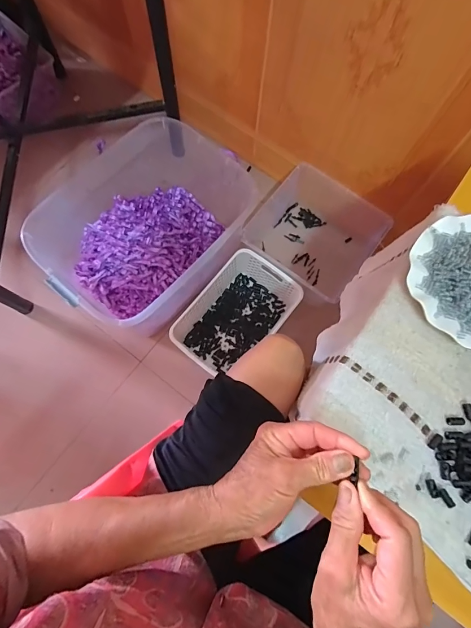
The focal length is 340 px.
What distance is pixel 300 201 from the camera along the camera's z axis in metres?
1.044

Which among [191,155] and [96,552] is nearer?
[96,552]

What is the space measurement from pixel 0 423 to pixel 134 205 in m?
0.646

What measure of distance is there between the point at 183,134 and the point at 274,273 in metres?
0.485

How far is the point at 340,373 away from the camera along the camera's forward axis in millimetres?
416

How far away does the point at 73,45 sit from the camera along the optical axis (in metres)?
1.068

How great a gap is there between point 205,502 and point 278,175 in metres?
0.964

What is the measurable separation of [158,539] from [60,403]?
715 millimetres

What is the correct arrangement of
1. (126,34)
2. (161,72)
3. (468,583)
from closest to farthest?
(468,583) → (161,72) → (126,34)

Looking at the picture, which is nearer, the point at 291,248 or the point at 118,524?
the point at 118,524

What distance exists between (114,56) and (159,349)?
0.934m

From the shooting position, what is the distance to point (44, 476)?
816 millimetres

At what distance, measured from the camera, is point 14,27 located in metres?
1.075

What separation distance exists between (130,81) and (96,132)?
235mm

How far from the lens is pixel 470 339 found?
41.2cm

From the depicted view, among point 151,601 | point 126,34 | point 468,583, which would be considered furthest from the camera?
point 126,34

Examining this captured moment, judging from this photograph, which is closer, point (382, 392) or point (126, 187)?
point (382, 392)

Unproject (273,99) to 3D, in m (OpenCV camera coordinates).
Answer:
(0.091, -0.515, 0.814)

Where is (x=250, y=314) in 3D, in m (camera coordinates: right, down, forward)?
(0.041, 0.002, 0.940)

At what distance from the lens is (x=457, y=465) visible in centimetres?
38.4

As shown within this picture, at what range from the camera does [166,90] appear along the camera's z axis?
0.870 meters

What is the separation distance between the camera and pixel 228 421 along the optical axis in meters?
0.448

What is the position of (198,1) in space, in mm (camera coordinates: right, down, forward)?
(-84, -711, 775)
